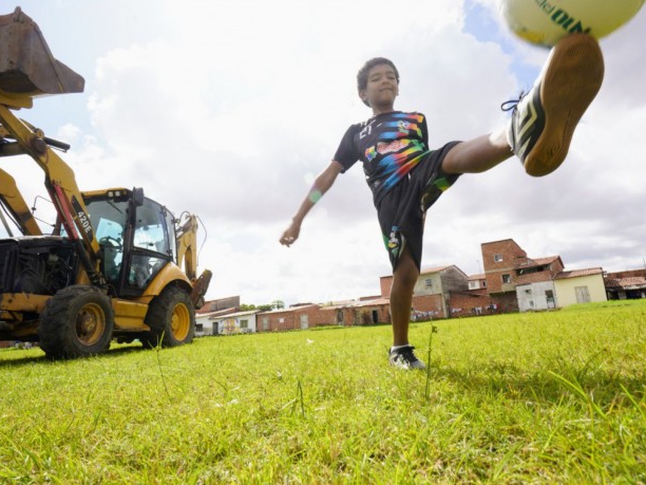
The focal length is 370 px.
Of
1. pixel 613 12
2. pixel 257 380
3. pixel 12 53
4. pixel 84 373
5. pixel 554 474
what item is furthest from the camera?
pixel 12 53

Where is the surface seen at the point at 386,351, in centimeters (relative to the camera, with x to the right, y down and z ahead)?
(64, 108, 364)

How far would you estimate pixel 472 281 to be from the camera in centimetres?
5380

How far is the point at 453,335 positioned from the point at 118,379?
14.0ft

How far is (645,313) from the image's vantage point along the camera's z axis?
6541 mm

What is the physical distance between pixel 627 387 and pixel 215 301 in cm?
6954

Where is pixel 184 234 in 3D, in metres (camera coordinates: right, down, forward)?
(-3.92, -0.23, 10.61)

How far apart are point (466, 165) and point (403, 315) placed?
1.20 m

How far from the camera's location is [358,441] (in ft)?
4.07

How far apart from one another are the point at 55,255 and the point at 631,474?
7859 mm

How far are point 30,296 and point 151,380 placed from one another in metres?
4.29

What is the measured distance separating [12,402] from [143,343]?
6767 millimetres

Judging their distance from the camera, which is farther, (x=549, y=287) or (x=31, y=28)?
(x=549, y=287)

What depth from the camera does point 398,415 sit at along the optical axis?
140cm

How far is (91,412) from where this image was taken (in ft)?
6.15

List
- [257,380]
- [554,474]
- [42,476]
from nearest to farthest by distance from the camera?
[554,474]
[42,476]
[257,380]

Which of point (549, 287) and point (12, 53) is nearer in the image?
point (12, 53)

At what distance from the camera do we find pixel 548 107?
169 centimetres

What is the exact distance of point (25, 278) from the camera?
616 centimetres

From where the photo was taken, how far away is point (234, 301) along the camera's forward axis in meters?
71.5

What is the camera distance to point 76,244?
21.2 feet

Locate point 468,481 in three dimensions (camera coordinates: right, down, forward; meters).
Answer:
(0.38, 0.62, 0.94)

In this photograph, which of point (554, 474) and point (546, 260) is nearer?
point (554, 474)
